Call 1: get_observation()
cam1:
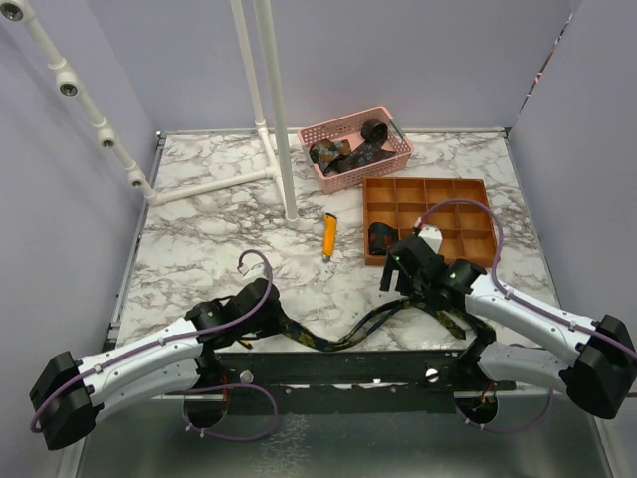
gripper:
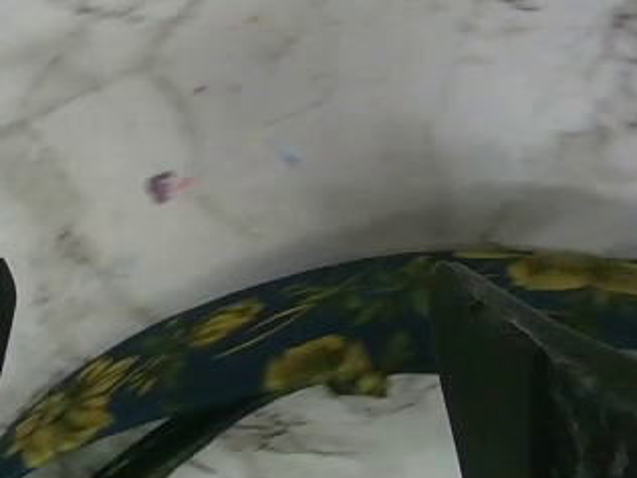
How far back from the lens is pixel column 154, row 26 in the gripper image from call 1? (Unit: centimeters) 20.3 cm.
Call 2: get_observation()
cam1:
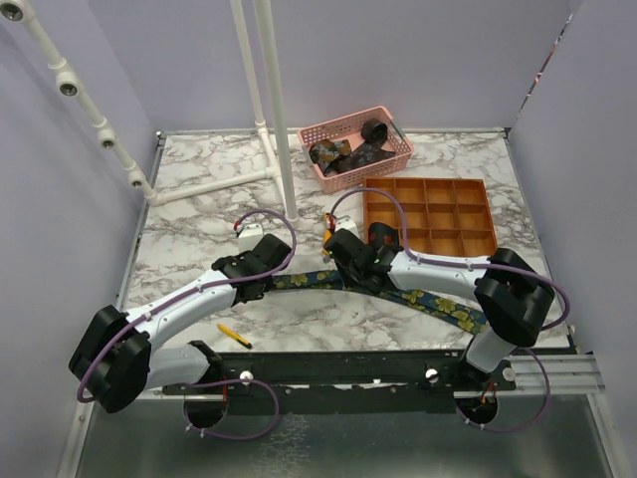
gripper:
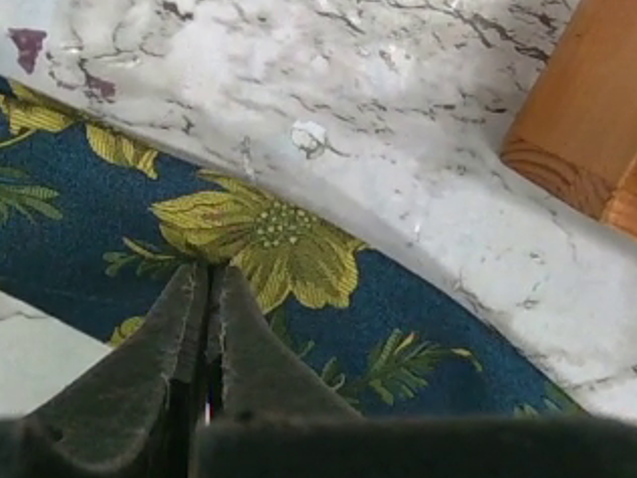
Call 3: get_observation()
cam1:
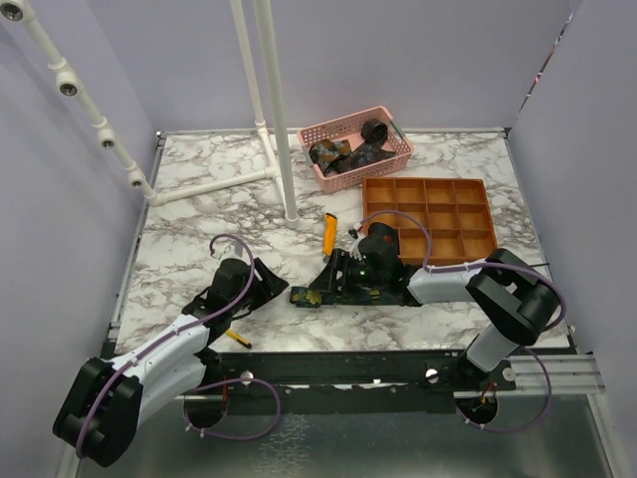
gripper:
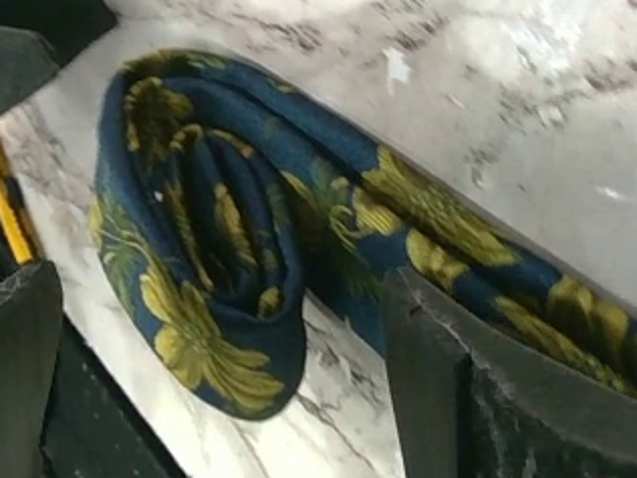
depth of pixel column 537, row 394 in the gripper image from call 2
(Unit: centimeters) 18.7 cm.
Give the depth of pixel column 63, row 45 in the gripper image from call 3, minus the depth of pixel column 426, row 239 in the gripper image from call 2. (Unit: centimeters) 5.6 cm.
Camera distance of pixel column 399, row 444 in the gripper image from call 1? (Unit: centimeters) 23.7 cm.
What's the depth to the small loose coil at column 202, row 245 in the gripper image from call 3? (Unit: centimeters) 17.9 cm.
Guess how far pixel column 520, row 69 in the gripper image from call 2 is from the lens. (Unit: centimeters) 17.2 cm.
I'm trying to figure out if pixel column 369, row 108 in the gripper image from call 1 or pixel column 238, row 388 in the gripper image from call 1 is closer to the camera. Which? Pixel column 238, row 388 in the gripper image from call 1.
